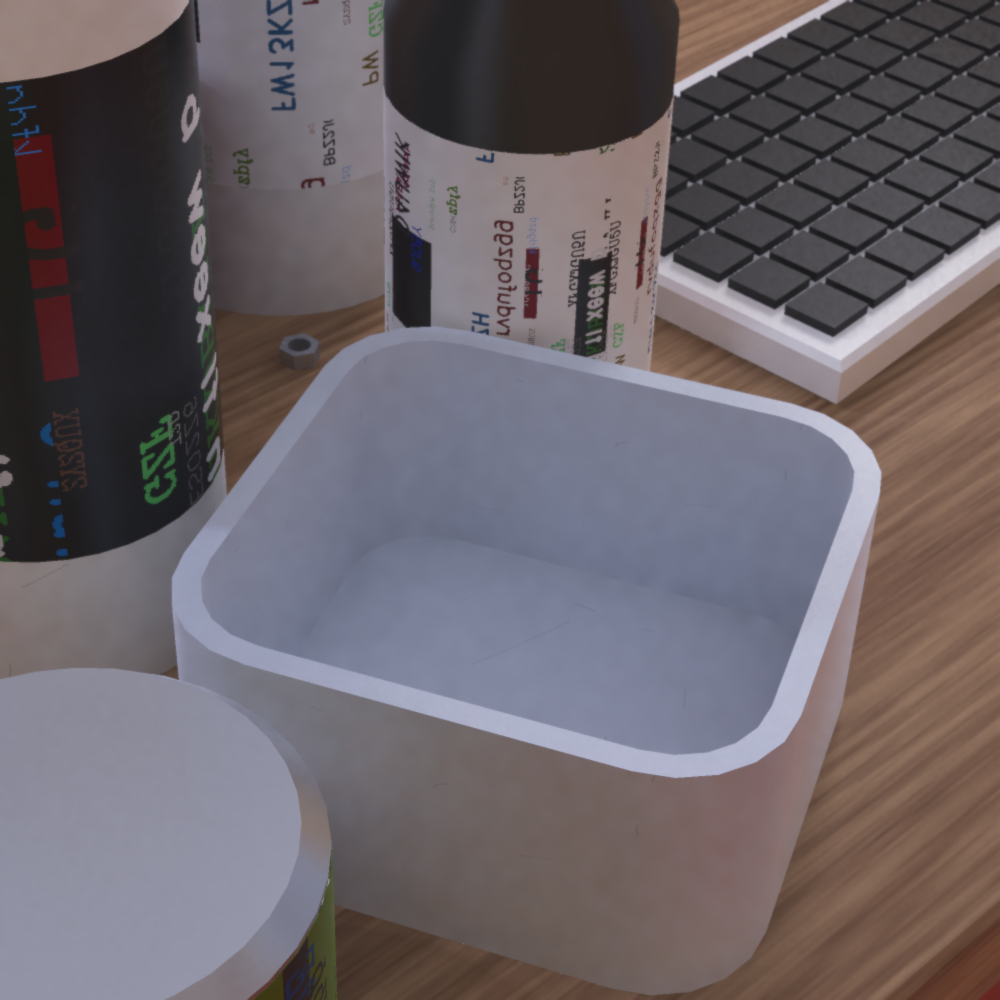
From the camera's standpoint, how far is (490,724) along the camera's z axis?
37.8cm

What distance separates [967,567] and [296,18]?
0.215m

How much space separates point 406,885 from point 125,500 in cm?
9.9

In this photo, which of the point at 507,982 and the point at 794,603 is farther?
the point at 794,603

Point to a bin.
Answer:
(555, 612)

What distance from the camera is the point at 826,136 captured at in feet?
2.099

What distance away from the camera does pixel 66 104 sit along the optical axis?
1.245 feet

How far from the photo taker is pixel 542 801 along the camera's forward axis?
0.383 meters

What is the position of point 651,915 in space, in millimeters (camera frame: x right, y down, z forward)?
(28, 77, 392)

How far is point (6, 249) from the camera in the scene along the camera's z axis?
1.289 feet

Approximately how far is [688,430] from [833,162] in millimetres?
192

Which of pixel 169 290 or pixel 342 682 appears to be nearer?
pixel 342 682

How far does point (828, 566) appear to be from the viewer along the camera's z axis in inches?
16.35

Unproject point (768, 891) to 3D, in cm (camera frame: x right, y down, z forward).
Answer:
(5.2, 7.6, 40.8)

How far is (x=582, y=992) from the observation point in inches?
16.00

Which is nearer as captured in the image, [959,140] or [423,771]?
[423,771]

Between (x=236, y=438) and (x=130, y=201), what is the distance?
0.148m

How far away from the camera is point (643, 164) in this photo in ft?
1.514
